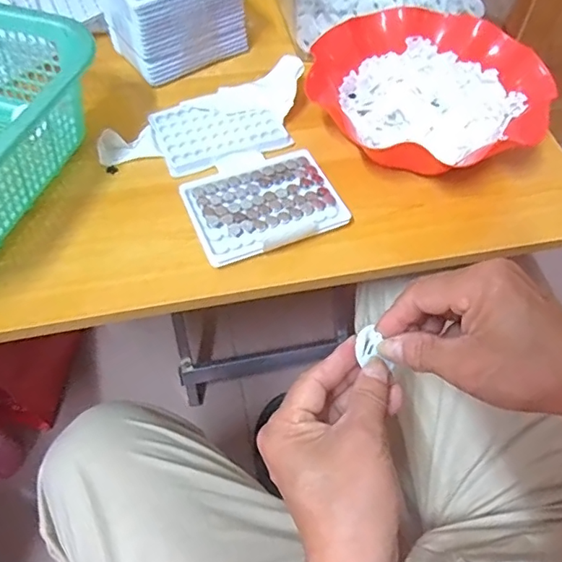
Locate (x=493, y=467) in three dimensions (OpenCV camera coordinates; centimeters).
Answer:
(17.7, 15.6, 44.3)

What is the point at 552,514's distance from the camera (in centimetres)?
41.0

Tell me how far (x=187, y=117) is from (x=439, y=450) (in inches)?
16.22

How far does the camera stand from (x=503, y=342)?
0.930 ft

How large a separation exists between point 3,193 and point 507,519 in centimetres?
48.0

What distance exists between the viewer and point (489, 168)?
1.737ft

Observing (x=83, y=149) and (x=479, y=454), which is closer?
(x=479, y=454)

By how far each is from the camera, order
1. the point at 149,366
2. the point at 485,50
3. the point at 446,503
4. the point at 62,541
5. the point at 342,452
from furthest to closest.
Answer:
the point at 149,366 > the point at 485,50 > the point at 446,503 > the point at 62,541 > the point at 342,452

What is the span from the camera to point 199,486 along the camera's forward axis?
1.399ft

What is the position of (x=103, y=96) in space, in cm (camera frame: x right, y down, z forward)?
(-19.6, -20.4, 58.7)

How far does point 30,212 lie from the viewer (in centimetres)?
49.1

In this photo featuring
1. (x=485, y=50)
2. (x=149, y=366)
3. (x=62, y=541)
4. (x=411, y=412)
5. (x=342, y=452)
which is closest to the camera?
(x=342, y=452)

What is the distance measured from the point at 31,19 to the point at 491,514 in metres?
0.58

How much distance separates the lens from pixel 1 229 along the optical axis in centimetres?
44.6

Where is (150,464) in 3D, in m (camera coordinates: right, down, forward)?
(-0.106, 0.149, 0.429)

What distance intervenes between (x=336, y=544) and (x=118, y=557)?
0.20m

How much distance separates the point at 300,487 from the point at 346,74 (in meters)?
0.43

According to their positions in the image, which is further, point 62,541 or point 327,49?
point 327,49

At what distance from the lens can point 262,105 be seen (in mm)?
559

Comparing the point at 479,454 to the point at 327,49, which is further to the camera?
the point at 327,49

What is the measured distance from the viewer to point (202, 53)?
0.60 metres

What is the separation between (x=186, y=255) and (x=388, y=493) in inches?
10.59

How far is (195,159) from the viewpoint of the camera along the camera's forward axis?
1.717 feet
